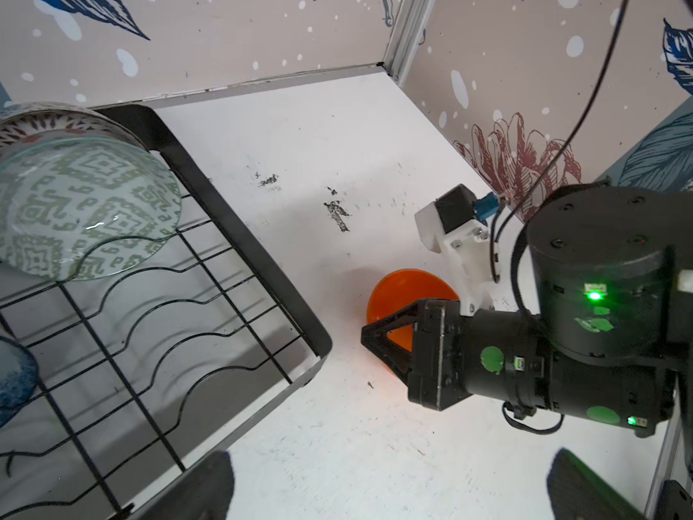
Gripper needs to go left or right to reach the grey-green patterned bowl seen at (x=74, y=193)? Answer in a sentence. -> The lateral correction needed for the grey-green patterned bowl seen at (x=74, y=193) is to the left.
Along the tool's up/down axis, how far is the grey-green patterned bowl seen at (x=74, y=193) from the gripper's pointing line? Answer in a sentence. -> In the gripper's own frame, the grey-green patterned bowl seen at (x=74, y=193)'s up/down displacement from the approach line is 1.1 inches up.
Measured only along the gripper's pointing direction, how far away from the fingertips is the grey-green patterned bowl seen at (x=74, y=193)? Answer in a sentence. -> The fingertips would come level with the grey-green patterned bowl seen at (x=74, y=193) after a forward move of 8.3 inches.
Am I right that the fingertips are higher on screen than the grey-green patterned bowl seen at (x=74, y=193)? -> No.
